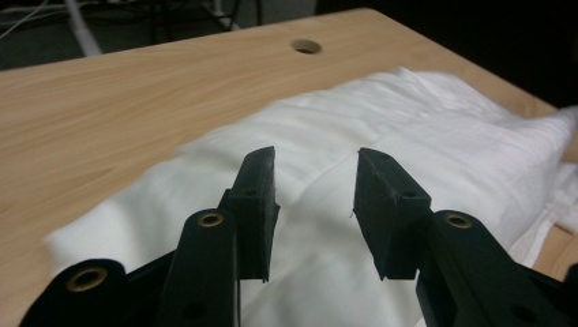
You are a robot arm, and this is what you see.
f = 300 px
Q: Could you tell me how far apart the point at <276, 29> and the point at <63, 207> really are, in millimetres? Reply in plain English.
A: Roughly 404 mm.
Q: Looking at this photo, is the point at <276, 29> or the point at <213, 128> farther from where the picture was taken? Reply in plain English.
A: Probably the point at <276, 29>.
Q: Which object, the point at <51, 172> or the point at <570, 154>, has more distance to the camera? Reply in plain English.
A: Looks like the point at <570, 154>.
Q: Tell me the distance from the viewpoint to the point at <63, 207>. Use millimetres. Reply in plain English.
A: About 230 mm from the camera.
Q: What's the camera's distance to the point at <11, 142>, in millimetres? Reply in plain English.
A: Its depth is about 265 mm.
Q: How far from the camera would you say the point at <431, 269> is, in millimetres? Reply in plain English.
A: I'd say 69 mm.
